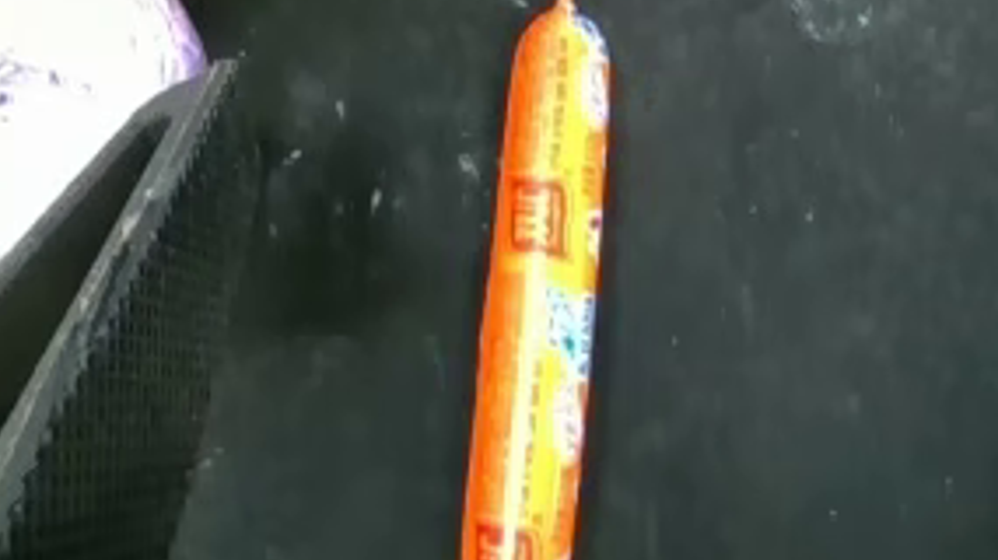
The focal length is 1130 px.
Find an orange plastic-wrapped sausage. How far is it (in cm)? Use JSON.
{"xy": [537, 337], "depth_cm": 29.4}
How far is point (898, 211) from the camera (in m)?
0.358
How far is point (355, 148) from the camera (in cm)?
32.4
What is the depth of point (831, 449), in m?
0.331
